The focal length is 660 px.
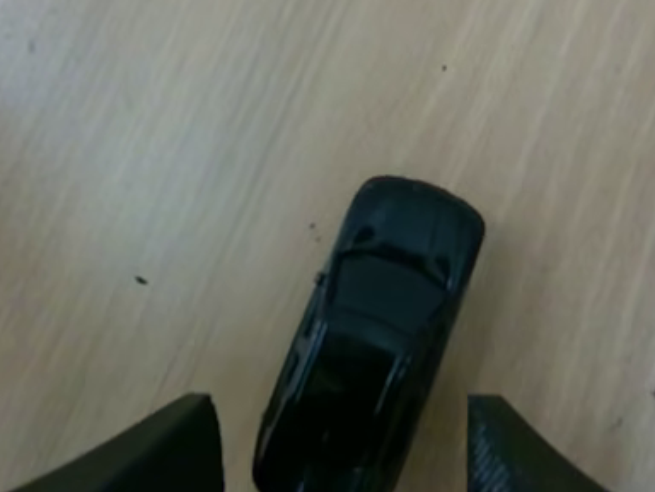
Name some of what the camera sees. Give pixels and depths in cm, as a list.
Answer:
- black car (370,339): 12.1 cm

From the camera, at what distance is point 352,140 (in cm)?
14.6

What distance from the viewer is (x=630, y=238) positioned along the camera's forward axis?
0.433ft

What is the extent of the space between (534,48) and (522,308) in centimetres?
5.7

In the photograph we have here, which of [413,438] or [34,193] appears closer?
[413,438]

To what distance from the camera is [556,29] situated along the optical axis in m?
0.140

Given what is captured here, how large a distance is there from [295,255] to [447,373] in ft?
0.135

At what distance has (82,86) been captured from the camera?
0.160 m

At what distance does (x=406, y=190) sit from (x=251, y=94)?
0.151 feet

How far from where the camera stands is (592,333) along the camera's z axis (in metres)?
0.131

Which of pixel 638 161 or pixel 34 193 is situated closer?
pixel 638 161

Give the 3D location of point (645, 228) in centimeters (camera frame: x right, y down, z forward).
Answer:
(6.7, -0.4, 13.1)

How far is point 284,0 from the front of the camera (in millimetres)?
153

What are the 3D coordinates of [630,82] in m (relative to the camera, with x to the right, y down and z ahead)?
(0.065, -0.035, 0.135)

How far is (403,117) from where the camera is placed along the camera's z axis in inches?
5.69

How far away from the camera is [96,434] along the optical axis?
150 millimetres

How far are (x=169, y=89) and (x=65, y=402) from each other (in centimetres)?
7.3
